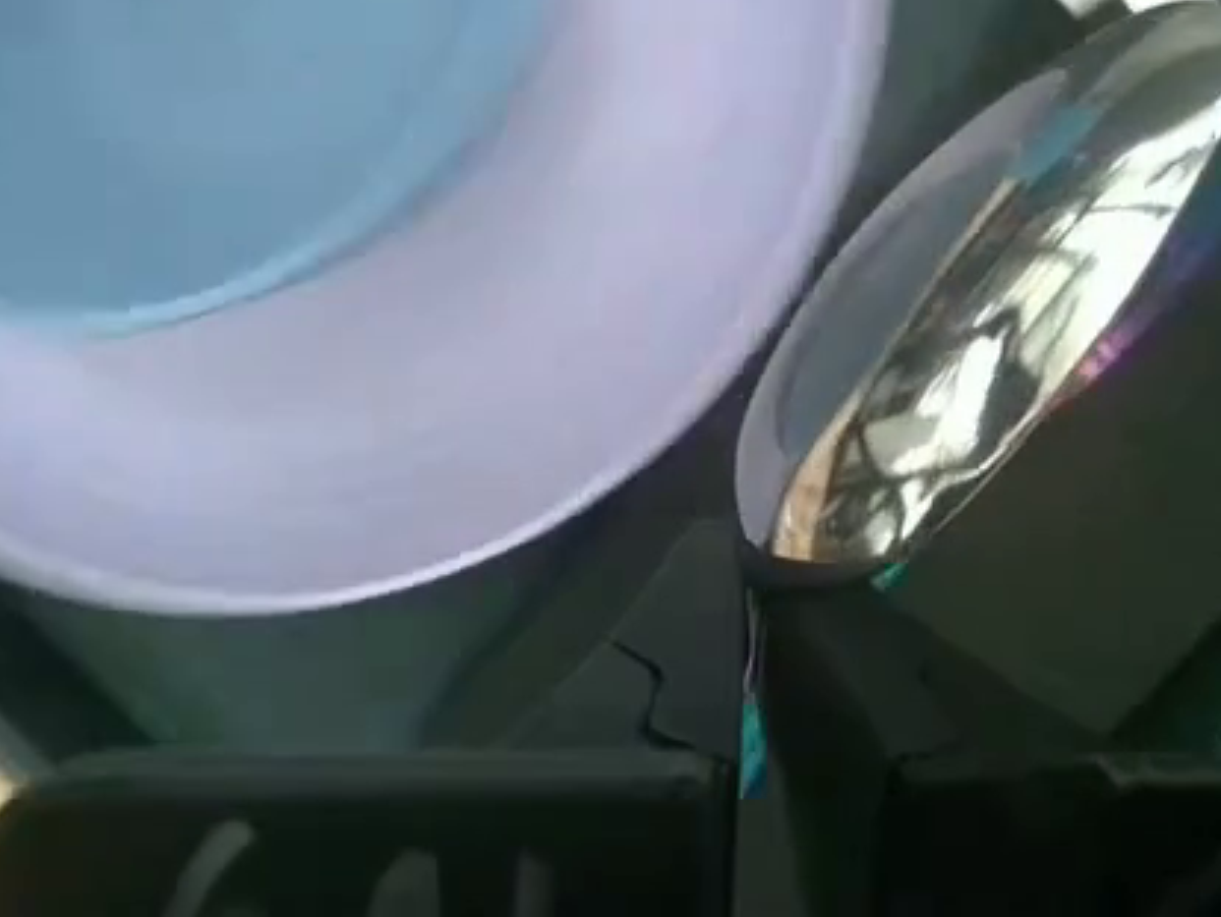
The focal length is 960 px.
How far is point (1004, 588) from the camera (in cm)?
21.0
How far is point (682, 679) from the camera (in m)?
0.07
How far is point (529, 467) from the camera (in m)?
0.19
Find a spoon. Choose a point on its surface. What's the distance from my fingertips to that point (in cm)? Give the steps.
Where the fingertips would meet: at (745, 557), depth ~ 10.9 cm
Spoon: at (965, 299), depth ~ 8.1 cm
Forward = object depth - fingertip depth = 8.1 - 10.9 = -2.8 cm
Right of the fingertips ~ 1.6 cm
Down from the fingertips ~ -2.7 cm
Total distance = sqrt(forward**2 + right**2 + down**2) = sqrt((-2.8)**2 + 1.6**2 + (-2.7)**2) = 4.2 cm
